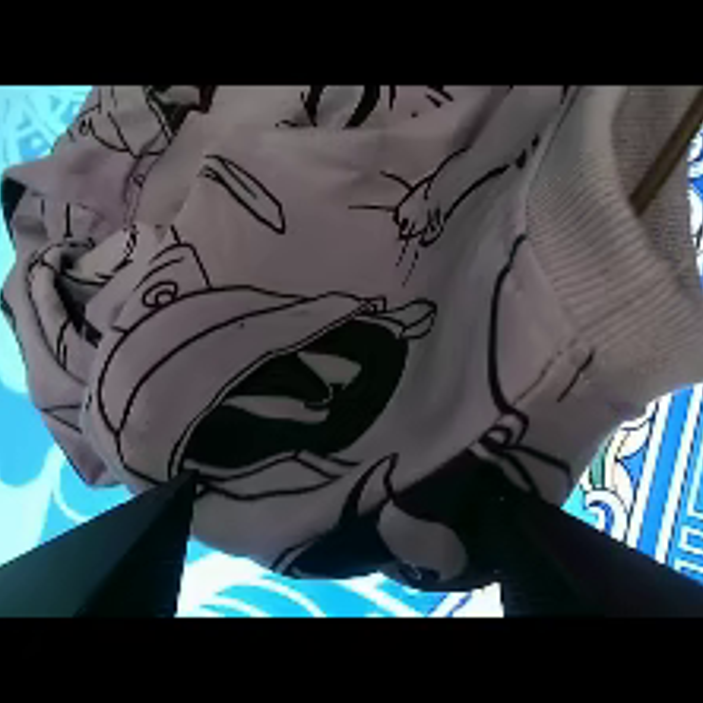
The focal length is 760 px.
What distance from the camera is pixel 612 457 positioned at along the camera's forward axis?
372 mm

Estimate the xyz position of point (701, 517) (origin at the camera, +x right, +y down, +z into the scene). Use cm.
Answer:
(16.5, 7.8, 36.2)

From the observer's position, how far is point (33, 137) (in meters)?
0.425

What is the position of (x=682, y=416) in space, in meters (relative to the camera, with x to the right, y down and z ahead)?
(0.161, 0.032, 0.375)

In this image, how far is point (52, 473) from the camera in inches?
15.18

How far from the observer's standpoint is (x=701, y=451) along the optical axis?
369 mm

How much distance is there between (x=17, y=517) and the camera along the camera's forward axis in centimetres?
38.1

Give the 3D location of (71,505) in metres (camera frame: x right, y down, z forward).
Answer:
(-0.143, 0.078, 0.382)

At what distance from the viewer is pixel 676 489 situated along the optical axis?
366mm

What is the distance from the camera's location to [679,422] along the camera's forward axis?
37.4 centimetres

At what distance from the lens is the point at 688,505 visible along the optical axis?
36.4cm

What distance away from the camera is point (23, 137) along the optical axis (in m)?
0.425
